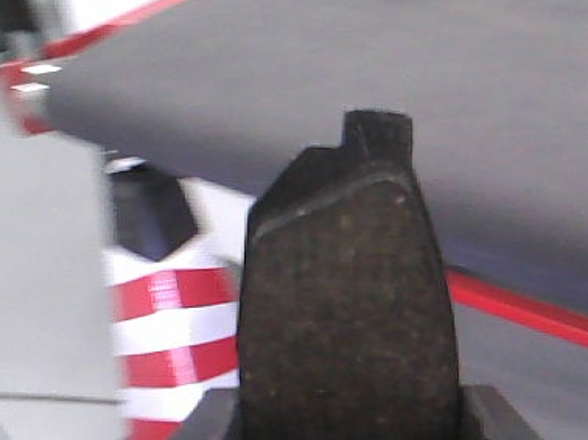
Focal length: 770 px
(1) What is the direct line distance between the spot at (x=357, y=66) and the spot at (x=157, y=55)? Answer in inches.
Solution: 10.1 inches
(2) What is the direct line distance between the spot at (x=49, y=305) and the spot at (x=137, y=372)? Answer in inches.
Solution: 36.6 inches
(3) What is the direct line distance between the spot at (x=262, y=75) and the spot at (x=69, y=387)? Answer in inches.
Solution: 46.5 inches
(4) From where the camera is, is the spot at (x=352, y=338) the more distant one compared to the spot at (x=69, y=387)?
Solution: No
